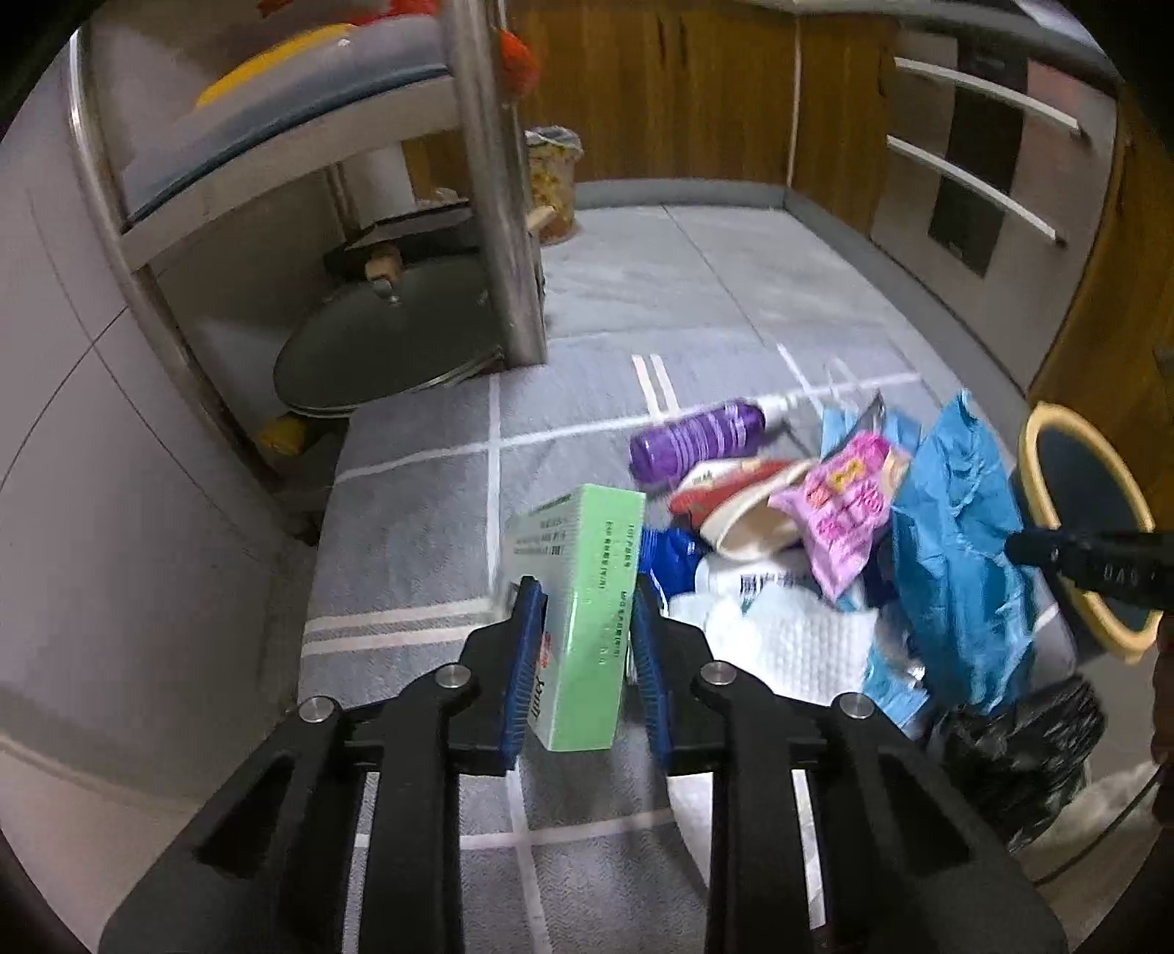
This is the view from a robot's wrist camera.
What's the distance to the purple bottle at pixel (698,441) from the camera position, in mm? I'd say 267 millimeters.
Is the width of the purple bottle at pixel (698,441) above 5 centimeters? nope
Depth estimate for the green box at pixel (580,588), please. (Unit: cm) 11.1 centimeters or so.
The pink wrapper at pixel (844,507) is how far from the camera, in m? Approximately 0.185 meters.
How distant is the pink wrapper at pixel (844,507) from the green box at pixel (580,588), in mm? It comes to 144 millimeters.
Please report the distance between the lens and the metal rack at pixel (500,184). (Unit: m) Roughly 0.246 meters from the viewpoint.
